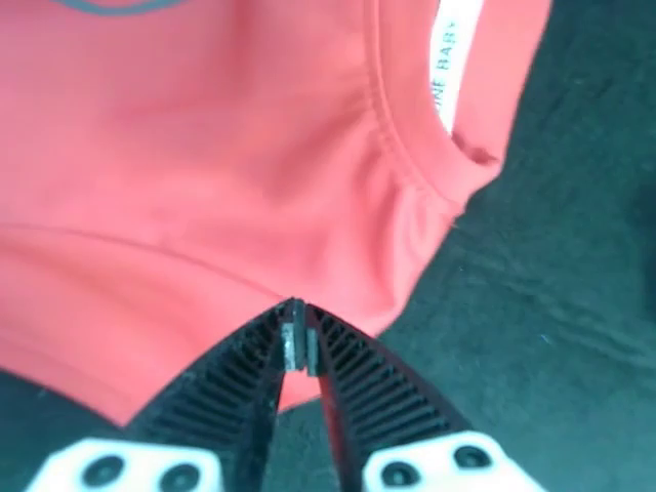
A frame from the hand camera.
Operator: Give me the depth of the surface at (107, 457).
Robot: 74 mm.
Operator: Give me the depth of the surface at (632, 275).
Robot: 178 mm.
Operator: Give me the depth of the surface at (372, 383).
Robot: 98 mm.
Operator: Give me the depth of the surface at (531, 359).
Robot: 185 mm.
